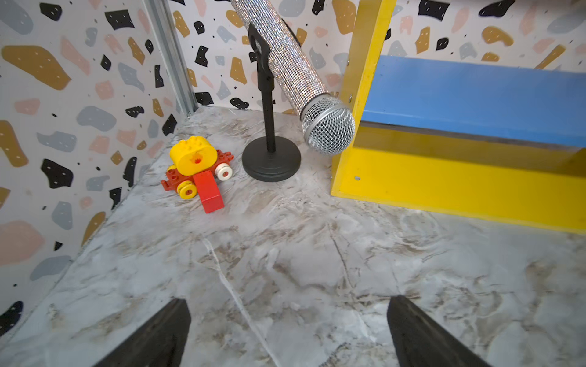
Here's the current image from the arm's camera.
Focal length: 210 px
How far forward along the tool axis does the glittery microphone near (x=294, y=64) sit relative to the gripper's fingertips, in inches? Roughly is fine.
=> 7
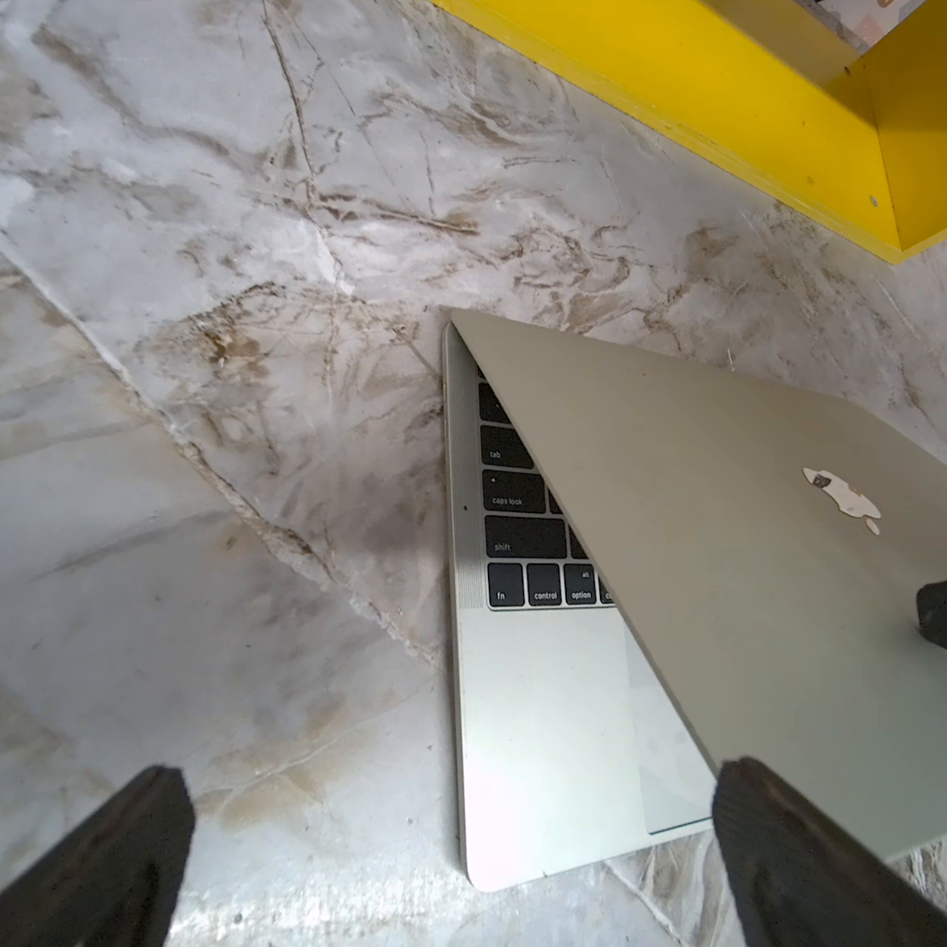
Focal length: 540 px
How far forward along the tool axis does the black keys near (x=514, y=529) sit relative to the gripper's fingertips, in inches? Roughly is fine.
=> 5
